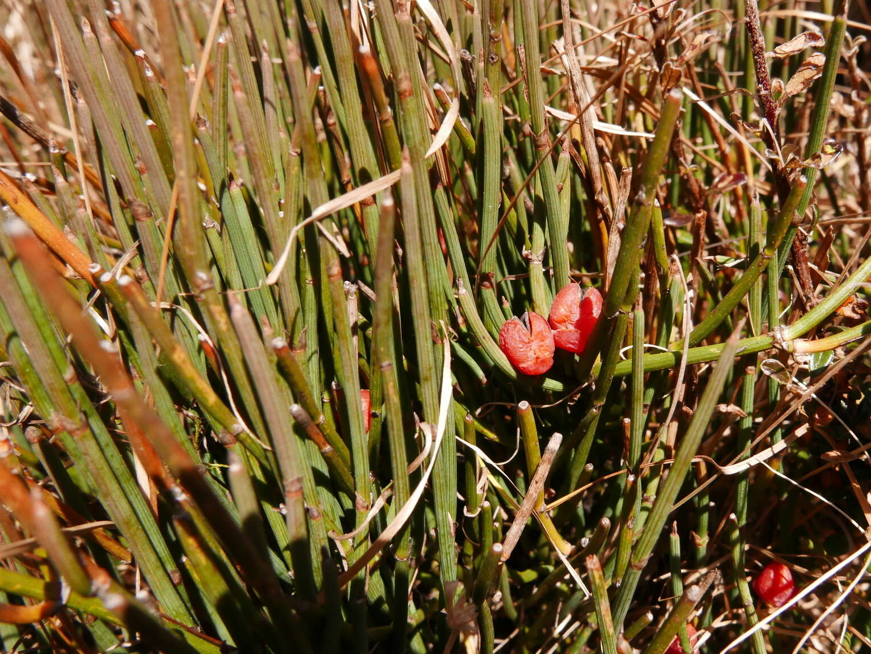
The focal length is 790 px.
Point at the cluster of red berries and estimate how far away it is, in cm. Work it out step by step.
Location: (553, 333)
Opposite edges: (508, 359), (601, 297)
Apparent size = sqrt((601 - 508)**2 + (359 - 297)**2) = 112 px
Physical size ~ 1.3 cm
Distance = focal length * physical size / apparent size = 790 * 1.3 / 112 = 9.2 cm
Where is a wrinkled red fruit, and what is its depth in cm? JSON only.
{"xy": [575, 317], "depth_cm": 9.3}
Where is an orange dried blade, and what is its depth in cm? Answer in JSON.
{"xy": [40, 222], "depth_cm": 8.9}
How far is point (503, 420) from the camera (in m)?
0.104
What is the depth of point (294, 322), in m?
0.089
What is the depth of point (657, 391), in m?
0.107
